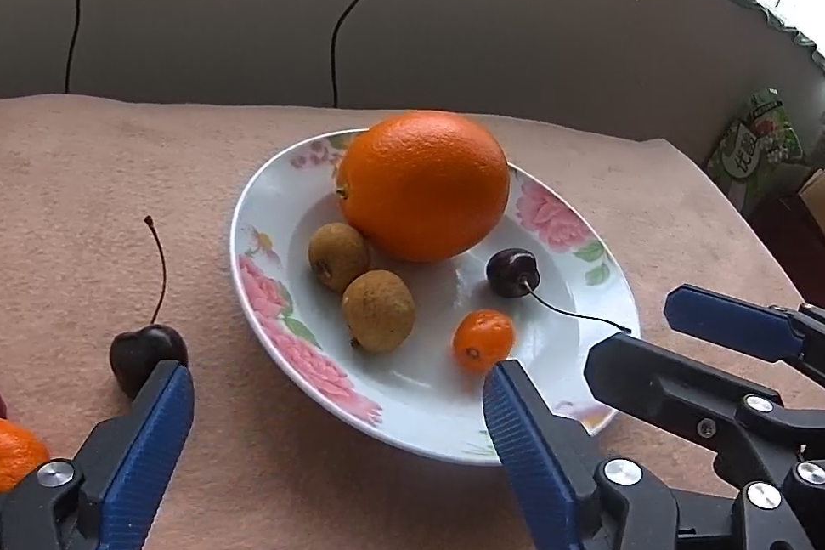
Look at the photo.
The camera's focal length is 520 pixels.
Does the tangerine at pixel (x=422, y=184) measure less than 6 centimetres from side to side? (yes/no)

no

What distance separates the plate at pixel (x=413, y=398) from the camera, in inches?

7.1 inches from the camera.

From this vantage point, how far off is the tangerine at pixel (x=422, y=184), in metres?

The depth is 0.200 metres.

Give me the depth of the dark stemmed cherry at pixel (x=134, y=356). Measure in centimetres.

About 15.7 centimetres.

